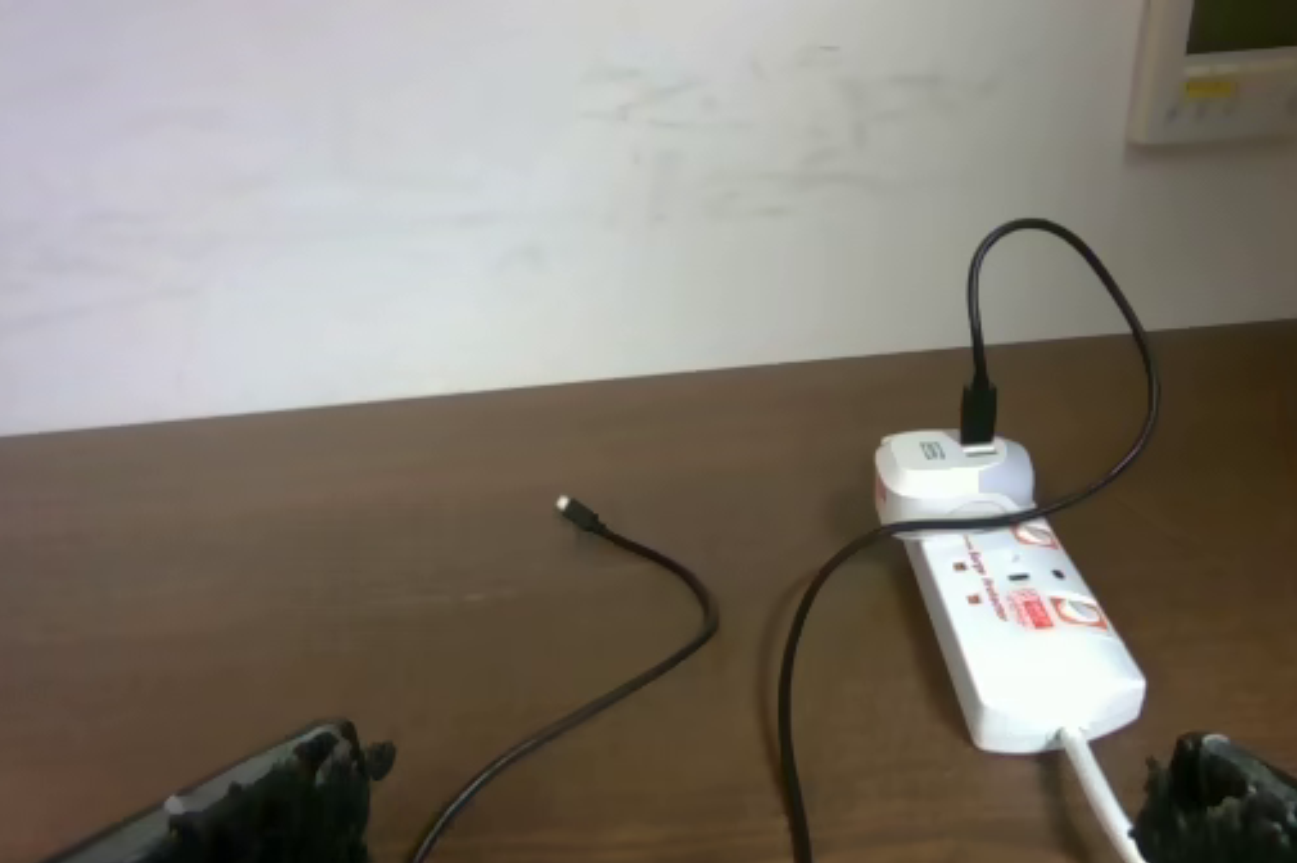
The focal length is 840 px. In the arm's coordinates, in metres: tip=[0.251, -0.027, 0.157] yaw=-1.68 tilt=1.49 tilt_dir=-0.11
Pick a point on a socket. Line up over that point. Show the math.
Socket: at (1015, 625)
Where the gripper would land: below the picture
Gap right in the picture ≈ 0.084 m
Gap up in the picture ≈ 0.185 m
Picture right, in the arm's axes = (cos(yaw), sin(yaw)) = (cos(-1.68), sin(-1.68)) = (-0.109, -0.994)
Picture up, in the arm's axes = (-sin(yaw), cos(yaw)) = (0.994, -0.109)
Move = gap right × picture right + gap up × picture up = 0.084 × (-0.109, -0.994) + 0.185 × (0.994, -0.109) = (0.175, -0.104) m
Target = tip + move = (0.251, -0.027) + (0.175, -0.104) = (0.426, -0.131) m
Length of the move = √(0.175² + (-0.104)²) = 0.204 m
Already lined up (within 0.02 m)? 0.204 ≥ 0.02, so no
